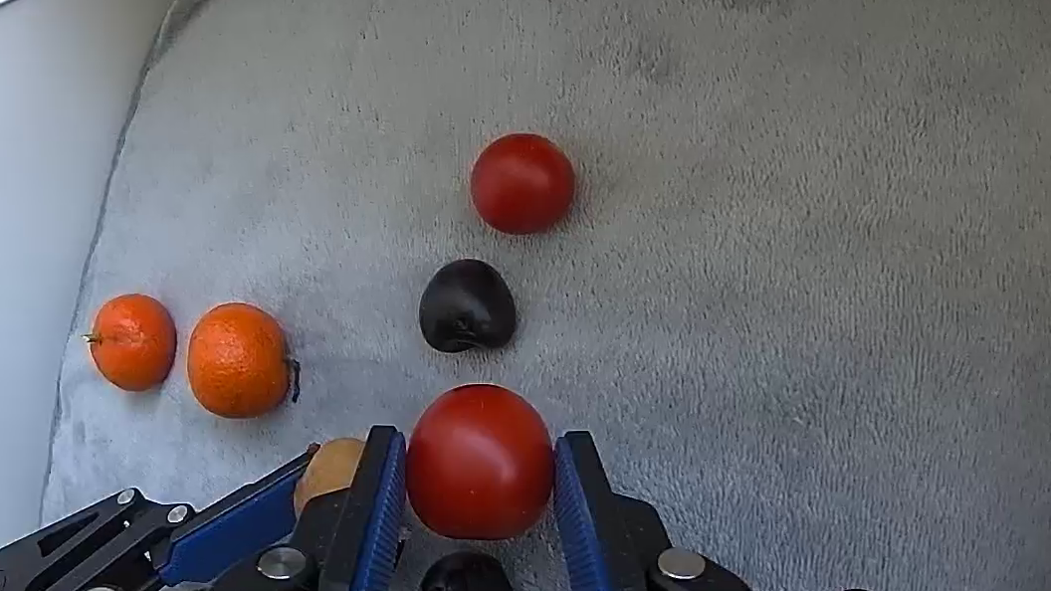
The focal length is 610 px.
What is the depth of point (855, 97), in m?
0.112
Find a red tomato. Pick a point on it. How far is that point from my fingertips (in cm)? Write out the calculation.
Where the fingertips would meet: at (477, 462), depth ≈ 12.9 cm
Red tomato: at (482, 447), depth ≈ 11.9 cm
Forward = object depth − fingertip depth = 11.9 − 12.9 = -1.0 cm
Right of the fingertips ≈ 0.1 cm
Down from the fingertips ≈ -0.6 cm
Total distance = √(forward² + right² + down²) = √((-1.0)² + 0.1² + (-0.6)²) = 1.2 cm
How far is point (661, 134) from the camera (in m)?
0.137
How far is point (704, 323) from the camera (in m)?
0.126
